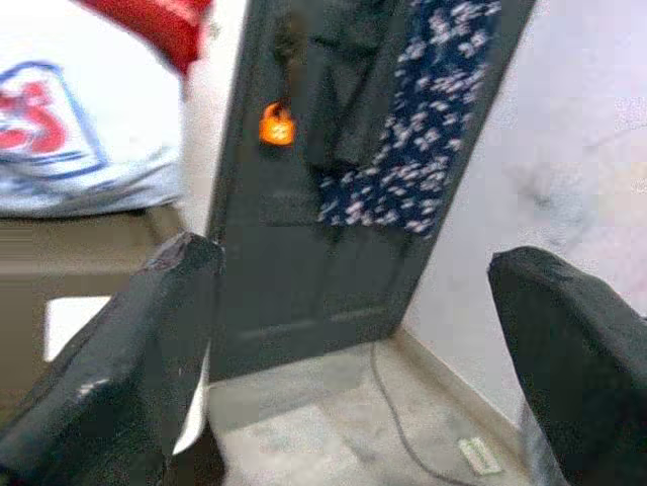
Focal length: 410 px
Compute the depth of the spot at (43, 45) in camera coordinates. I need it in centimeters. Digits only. 38.4
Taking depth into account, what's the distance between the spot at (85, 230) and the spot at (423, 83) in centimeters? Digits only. 87.8
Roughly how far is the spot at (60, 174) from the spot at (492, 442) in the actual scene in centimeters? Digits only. 134.7
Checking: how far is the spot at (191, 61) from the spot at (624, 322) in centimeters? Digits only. 57.3
